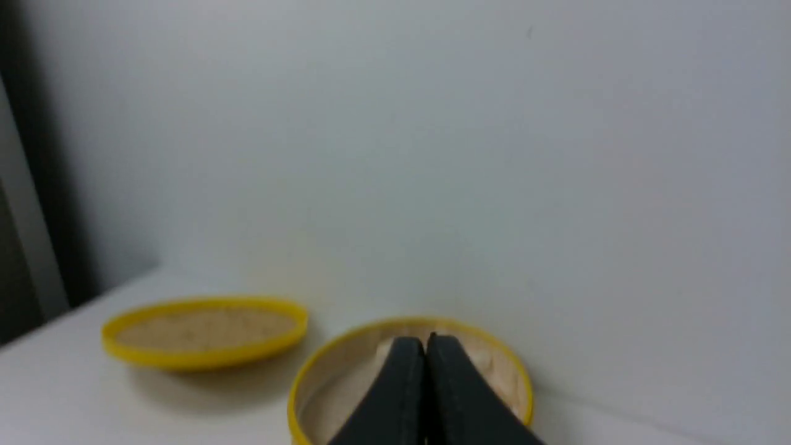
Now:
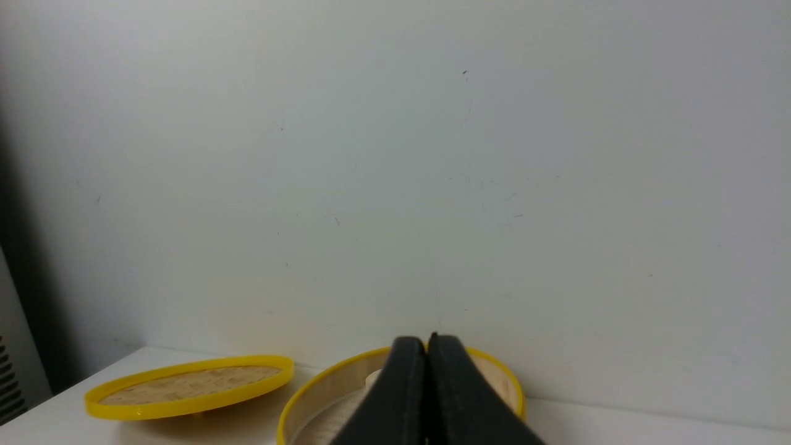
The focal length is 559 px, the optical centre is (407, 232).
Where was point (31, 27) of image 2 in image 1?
out of view
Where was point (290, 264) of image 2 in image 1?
[314, 220]
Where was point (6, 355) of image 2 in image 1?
[23, 261]
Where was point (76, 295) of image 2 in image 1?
[95, 209]
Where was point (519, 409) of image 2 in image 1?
[531, 415]
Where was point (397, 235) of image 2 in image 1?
[429, 212]
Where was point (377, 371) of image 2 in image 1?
[390, 341]
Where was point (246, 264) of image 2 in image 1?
[270, 212]
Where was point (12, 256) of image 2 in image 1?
[32, 160]
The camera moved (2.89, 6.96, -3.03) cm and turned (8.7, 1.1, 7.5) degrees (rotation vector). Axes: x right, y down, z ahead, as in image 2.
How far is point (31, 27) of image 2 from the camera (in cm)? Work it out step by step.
Match in image 1: out of view, so can't triangulate
Estimated depth ≈ 80.5 cm
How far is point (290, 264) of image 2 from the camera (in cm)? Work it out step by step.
Match in image 1: (314, 220)
Lens distortion: small
Without the rotation = (314, 220) rotated by (-8.7, -1.1, -7.5) degrees = (307, 318)
Shift in y = 318 - 264 = 54 px
Pixels from centre = 318 - 232 = 86 px
Depth = (focal length · move down - pixels from centre · move ahead) / shift = (559 · 6.96 - 86 · (-3.03)) / 54 = (3890.64 - (-260.58)) / 54 = 4151.22 / 54 = 76.9 cm
